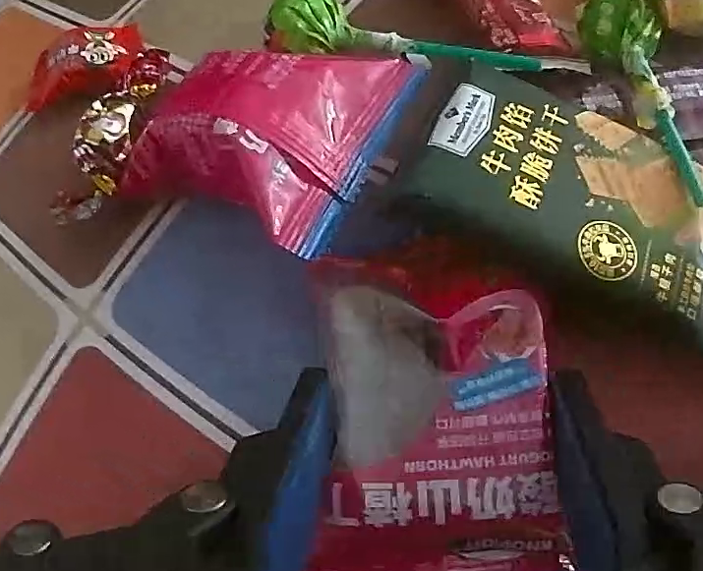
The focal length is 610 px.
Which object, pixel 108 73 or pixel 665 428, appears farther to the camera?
pixel 108 73

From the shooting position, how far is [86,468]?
0.13 metres

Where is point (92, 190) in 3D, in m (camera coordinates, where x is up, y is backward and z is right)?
(0.024, -0.149, -0.069)

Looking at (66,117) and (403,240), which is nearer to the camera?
(403,240)

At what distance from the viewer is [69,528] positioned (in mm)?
125

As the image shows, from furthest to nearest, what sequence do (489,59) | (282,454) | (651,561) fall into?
(489,59), (282,454), (651,561)

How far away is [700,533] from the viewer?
6.5 cm

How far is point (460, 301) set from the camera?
11.9cm

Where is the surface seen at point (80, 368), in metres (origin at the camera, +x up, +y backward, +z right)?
(-0.022, -0.141, -0.069)

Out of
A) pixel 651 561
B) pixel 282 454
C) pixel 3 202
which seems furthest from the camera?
pixel 3 202

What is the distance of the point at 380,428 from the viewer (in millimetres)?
111

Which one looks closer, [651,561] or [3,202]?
[651,561]

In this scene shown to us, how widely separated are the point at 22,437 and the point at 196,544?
0.09 meters

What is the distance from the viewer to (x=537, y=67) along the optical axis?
0.14 meters

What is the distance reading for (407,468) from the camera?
10.7cm

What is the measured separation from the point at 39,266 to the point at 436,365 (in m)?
0.11

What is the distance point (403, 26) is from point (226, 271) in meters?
0.10

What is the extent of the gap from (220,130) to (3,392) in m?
0.09

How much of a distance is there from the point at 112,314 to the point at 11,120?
0.302 ft

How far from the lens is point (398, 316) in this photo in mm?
119

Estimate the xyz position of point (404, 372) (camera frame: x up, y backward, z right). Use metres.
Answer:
(-0.017, -0.115, 0.010)

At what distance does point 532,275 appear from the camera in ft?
0.39

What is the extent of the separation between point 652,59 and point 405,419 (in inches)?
5.17
